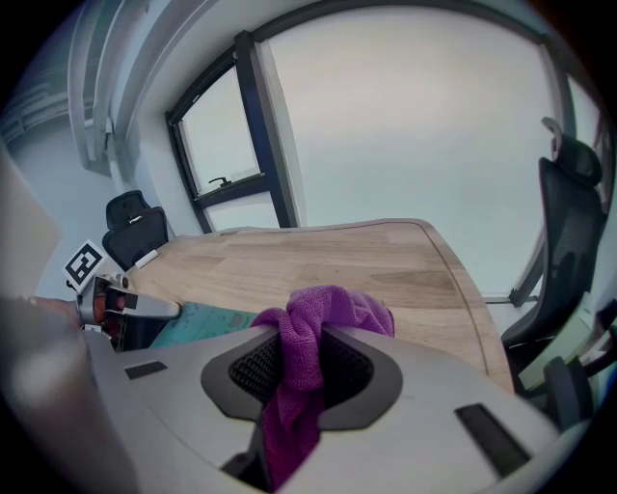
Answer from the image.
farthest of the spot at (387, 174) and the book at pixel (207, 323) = the spot at (387, 174)
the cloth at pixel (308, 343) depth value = 0.080 m
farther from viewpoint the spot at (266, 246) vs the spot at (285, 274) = the spot at (266, 246)
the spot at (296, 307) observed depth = 0.092 m
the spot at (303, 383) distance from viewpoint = 0.076 m
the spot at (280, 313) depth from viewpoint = 0.092 m
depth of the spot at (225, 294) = 0.237 m
